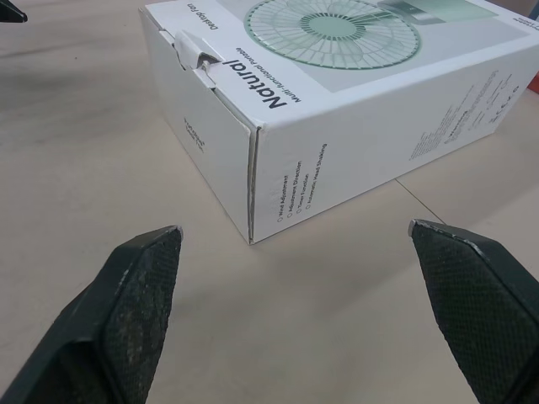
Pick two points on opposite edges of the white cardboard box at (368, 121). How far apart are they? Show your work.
True span ≈ 27.0 cm
Opposite edges: (168, 121), (499, 121)
Span in the image = 499 − 168 = 331 px
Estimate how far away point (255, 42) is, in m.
0.186
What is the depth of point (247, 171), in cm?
15.9
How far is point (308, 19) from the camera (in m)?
0.212
